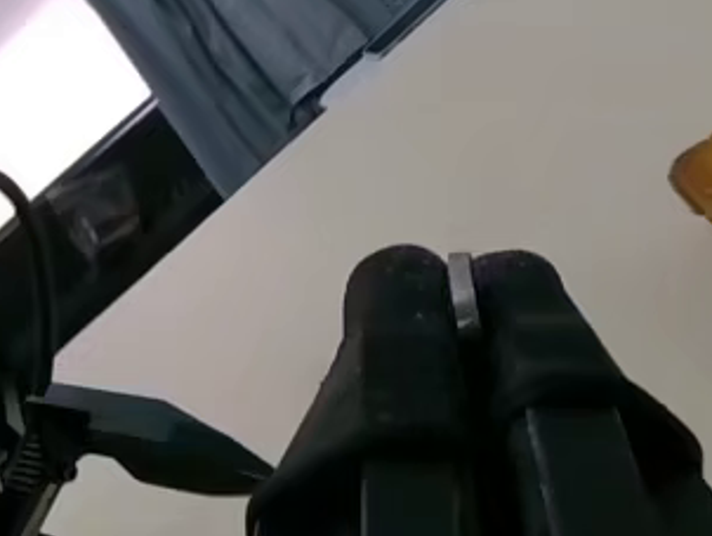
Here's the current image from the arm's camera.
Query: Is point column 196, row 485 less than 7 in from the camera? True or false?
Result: False.
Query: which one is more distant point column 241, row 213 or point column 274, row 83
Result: Point column 274, row 83.
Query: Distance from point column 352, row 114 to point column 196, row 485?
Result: Roughly 15.3 in.
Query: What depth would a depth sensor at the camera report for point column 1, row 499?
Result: Roughly 10.2 in.
